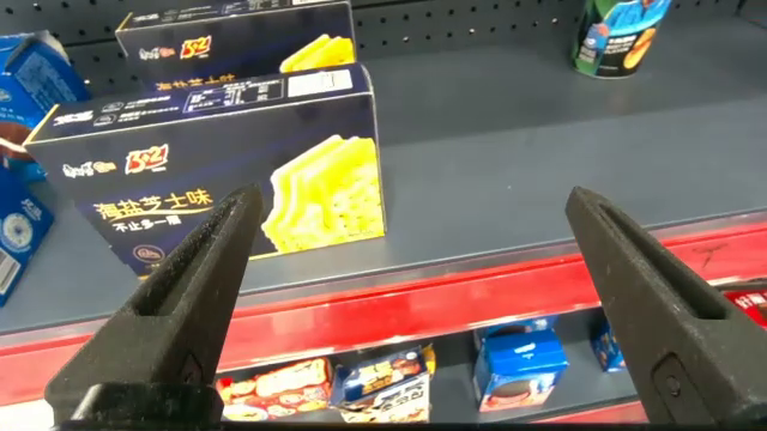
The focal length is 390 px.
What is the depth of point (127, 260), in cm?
22.3
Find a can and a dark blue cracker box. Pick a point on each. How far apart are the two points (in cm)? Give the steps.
Can: at (618, 22), depth ≈ 33.7 cm
Dark blue cracker box: at (148, 155), depth ≈ 18.2 cm
Gap across the image ≈ 34.6 cm
Depth gap = 33.7 − 18.2 = 15.5 cm
Total distance = √(gap across the image² + depth gap²) = √(34.6² + 15.5²) = 37.9 cm
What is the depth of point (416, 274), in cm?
21.3
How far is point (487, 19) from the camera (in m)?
0.415
